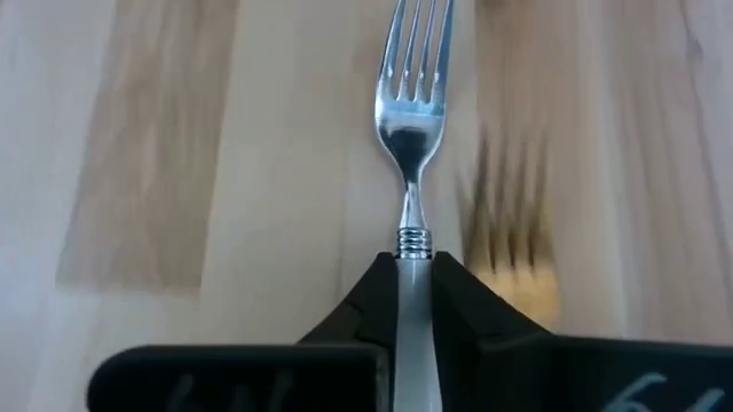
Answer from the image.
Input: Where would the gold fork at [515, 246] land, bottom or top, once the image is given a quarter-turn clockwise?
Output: bottom
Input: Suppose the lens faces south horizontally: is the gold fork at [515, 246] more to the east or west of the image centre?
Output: west
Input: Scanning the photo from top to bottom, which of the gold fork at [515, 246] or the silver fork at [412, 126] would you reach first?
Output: the silver fork
